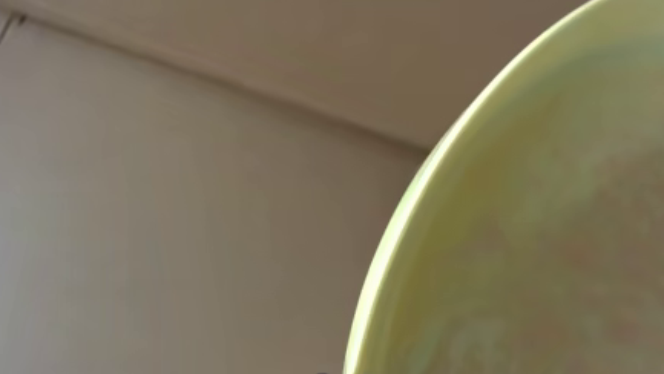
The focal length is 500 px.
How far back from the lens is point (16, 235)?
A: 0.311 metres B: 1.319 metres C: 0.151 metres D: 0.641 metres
D
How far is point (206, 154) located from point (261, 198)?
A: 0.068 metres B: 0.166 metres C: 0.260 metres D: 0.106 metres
D
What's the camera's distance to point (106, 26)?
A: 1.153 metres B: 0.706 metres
B
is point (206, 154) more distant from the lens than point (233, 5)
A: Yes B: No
A
